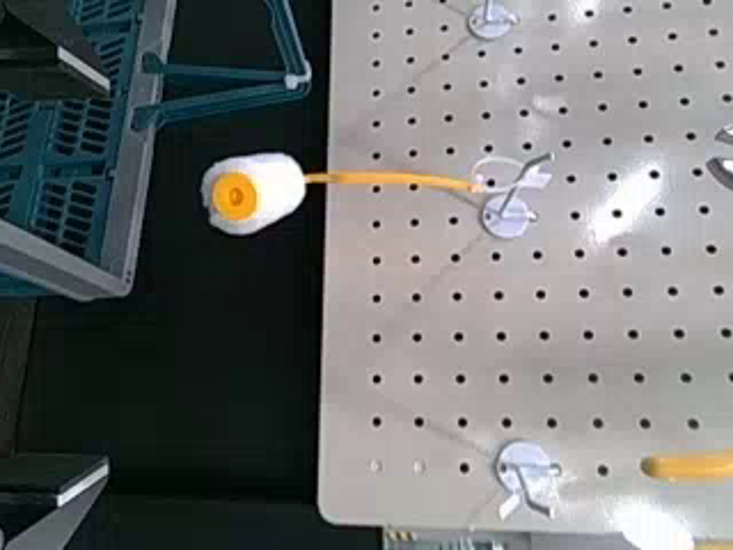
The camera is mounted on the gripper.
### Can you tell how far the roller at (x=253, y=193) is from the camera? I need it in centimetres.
26.6

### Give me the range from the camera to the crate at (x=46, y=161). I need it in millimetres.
332

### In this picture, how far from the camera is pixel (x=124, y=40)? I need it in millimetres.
357

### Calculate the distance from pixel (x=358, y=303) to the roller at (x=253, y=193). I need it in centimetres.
12.9

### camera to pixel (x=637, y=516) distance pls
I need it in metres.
0.306

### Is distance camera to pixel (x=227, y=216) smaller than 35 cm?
Yes.

